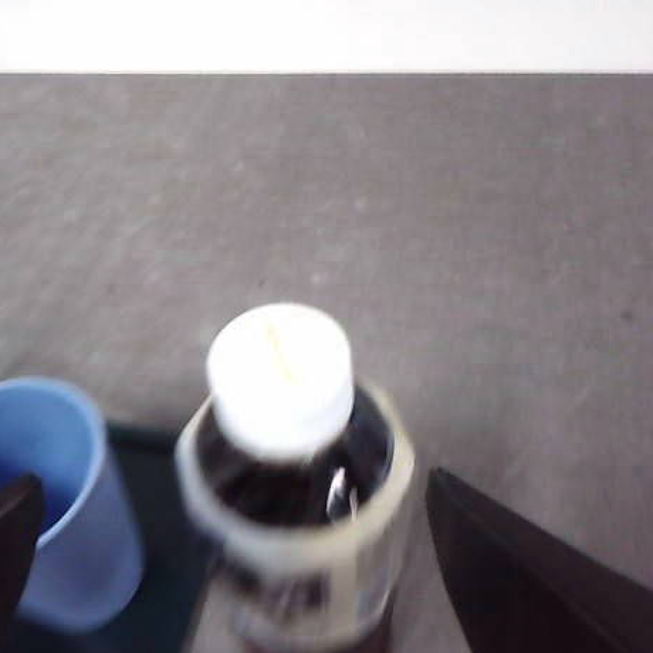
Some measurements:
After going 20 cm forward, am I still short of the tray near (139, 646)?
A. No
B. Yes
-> A.
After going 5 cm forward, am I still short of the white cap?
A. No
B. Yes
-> A.
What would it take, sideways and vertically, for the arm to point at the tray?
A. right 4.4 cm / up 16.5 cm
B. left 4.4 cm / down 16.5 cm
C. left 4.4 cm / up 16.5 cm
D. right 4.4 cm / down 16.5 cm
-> B.
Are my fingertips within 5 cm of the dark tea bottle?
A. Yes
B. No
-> A.
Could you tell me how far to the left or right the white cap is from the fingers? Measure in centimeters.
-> Right 0.9 cm.
